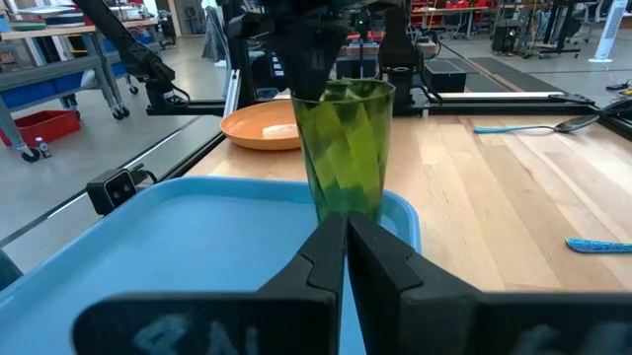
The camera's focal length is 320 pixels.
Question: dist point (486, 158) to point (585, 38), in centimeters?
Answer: Roughly 634.4 centimeters in a straight line.

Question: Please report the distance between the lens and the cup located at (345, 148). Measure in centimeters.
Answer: That's 26.6 centimeters.

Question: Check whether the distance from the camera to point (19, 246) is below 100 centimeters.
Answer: no

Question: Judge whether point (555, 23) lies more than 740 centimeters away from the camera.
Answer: no

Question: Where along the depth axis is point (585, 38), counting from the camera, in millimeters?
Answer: Estimated at 4974 millimeters.

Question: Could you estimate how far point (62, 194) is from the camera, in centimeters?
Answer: Roughly 224.8 centimeters from the viewpoint.

